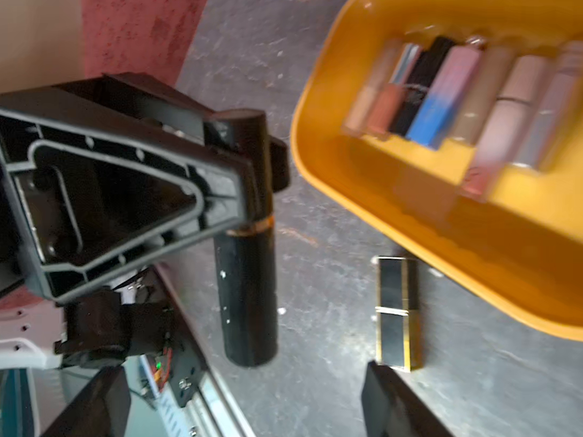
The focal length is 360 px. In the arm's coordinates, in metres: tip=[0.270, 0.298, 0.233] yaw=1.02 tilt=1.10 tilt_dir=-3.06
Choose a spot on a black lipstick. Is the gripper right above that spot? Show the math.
Black lipstick: at (245, 293)
Spot straight below the gripper: (504, 351)
Offset right in the image ≈ -0.007 m
Offset up in the image ≈ 0.024 m
Image right, in the arm's axes = (cos(yaw), sin(yaw)) = (cos(1.02), sin(1.02)) = (0.523, 0.852)
Image up, in the arm's axes = (-sin(yaw), cos(yaw)) = (-0.852, 0.523)
Move = offset right * image right + offset up * image up = -0.007 * (0.523, 0.852) + 0.024 * (-0.852, 0.523) = (-0.024, 0.007) m
Target = tip + move = (0.270, 0.298) + (-0.024, 0.007) = (0.246, 0.305) m
Distance to move = sqrt((-0.024)^2 + 0.007^2) = 0.025 m
Lined up (within 0.02 m)? 0.025 >= 0.02, so no
